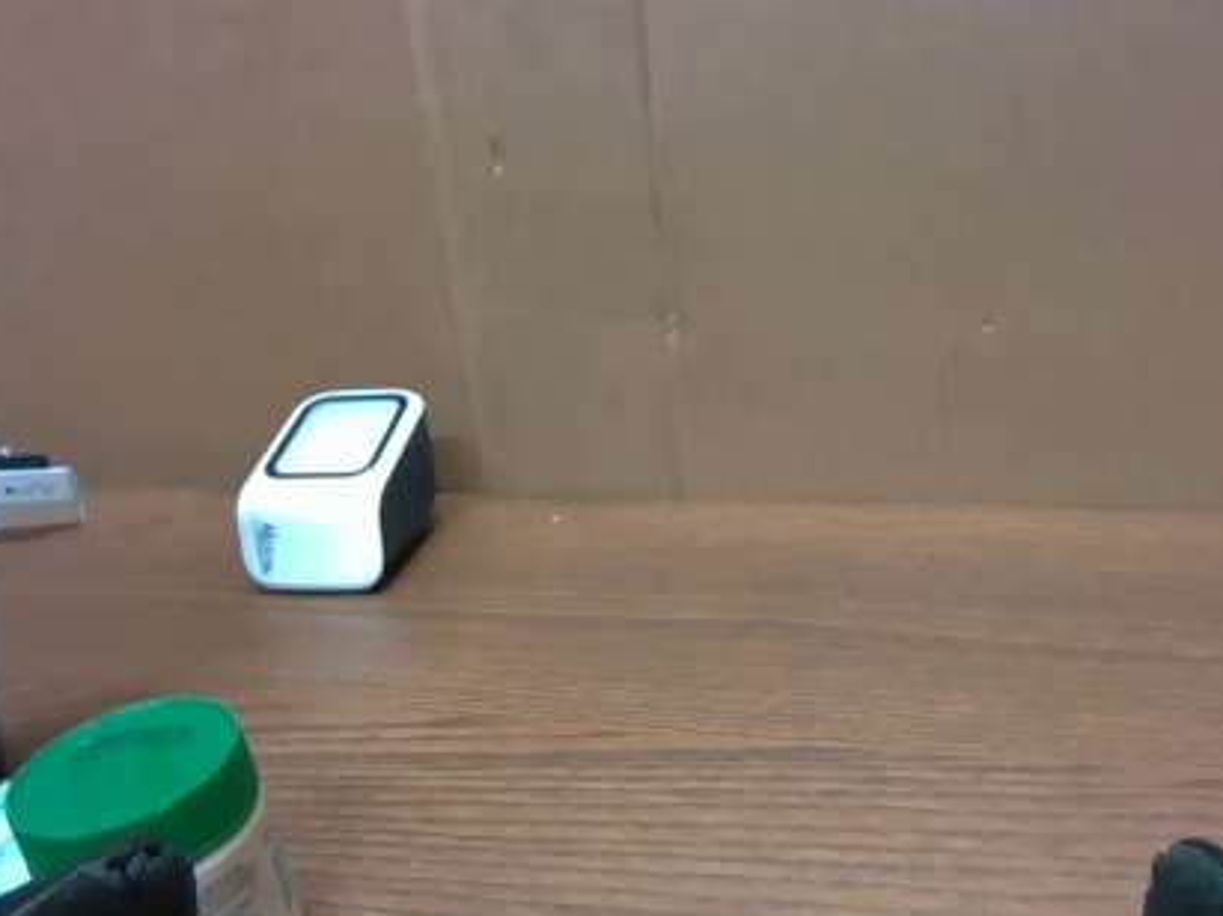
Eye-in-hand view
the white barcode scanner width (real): 11.1 cm
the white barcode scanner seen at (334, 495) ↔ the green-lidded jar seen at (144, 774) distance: 28.2 cm
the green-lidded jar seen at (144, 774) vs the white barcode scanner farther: the white barcode scanner
